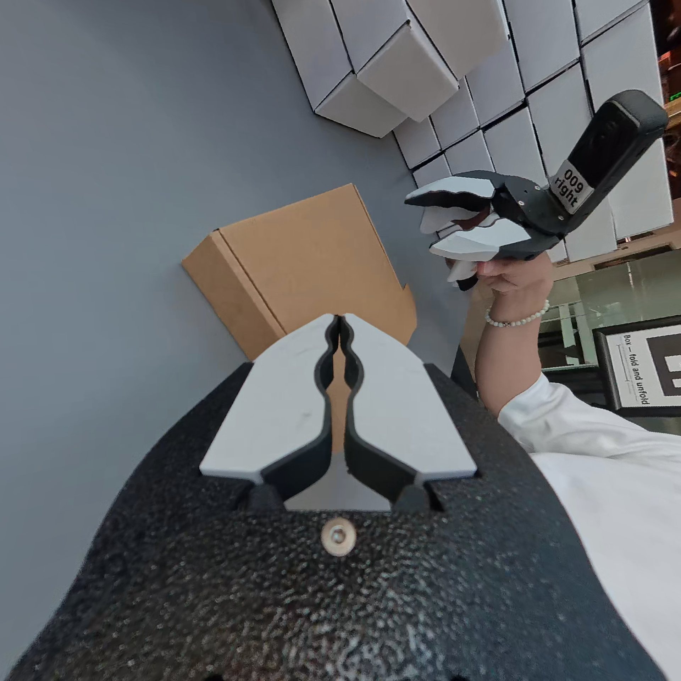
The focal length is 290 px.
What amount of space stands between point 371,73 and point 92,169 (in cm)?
24.0

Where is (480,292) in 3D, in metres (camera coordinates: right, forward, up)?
(0.654, 1.336, 0.223)

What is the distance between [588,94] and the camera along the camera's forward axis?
335 millimetres

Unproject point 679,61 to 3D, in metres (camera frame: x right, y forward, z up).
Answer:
(4.752, 4.006, 3.906)

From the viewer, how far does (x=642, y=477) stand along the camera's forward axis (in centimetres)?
32.2

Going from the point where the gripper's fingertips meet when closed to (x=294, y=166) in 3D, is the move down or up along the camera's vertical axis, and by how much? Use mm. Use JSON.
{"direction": "up", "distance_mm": 143}

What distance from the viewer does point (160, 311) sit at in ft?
0.490

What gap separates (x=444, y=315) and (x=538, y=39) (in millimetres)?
332

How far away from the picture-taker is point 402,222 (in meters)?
0.400

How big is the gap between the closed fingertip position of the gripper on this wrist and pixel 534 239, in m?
0.216

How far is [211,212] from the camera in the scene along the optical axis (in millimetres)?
184

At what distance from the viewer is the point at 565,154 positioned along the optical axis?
1.222 ft

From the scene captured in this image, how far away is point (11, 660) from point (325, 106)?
1.308 ft

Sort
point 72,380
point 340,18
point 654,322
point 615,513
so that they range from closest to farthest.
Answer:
point 72,380
point 340,18
point 615,513
point 654,322

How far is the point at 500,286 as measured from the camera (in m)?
0.329

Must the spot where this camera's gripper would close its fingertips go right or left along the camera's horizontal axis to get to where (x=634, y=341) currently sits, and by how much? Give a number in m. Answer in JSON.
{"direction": "right", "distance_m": 0.703}

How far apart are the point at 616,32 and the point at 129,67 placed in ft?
1.516

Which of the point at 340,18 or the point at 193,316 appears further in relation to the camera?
the point at 340,18

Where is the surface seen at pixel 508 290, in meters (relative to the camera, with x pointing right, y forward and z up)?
(0.200, 0.342, 0.060)

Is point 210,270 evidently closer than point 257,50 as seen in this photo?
Yes

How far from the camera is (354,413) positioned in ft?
0.249

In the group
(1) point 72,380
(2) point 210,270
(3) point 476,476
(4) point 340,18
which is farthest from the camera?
(4) point 340,18

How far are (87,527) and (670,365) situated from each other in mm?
959

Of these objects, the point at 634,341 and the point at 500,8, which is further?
the point at 634,341

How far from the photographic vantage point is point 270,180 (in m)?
0.228

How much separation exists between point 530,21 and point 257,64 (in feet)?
1.037

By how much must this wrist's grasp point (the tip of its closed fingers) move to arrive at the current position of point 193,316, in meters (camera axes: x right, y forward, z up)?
(-0.083, 0.019, 0.003)
